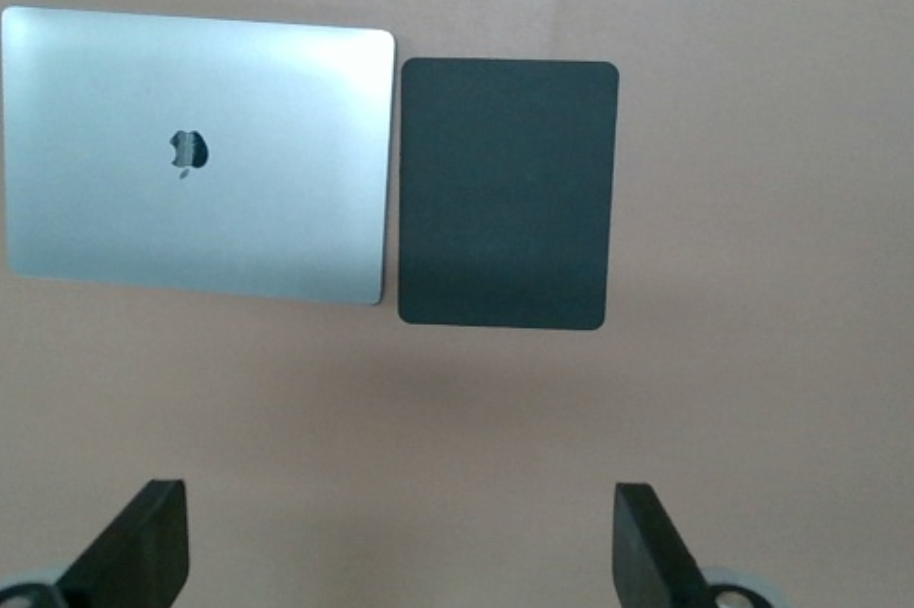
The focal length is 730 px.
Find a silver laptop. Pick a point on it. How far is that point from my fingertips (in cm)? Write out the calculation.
Where the fingertips would meet: at (402, 499), depth: about 16.4 cm
Silver laptop: at (200, 153), depth: about 55.6 cm
Ahead = object depth - fingertip depth = 55.6 - 16.4 = 39.2 cm
Right of the fingertips: about -18.0 cm
Down from the fingertips: about -11.8 cm
Total distance = sqrt(ahead^2 + right^2 + down^2) = sqrt(39.2^2 + (-18.0)^2 + (-11.8)^2) = 44.7 cm
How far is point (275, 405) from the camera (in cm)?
59.7
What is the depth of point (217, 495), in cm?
61.2
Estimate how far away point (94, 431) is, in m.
0.61
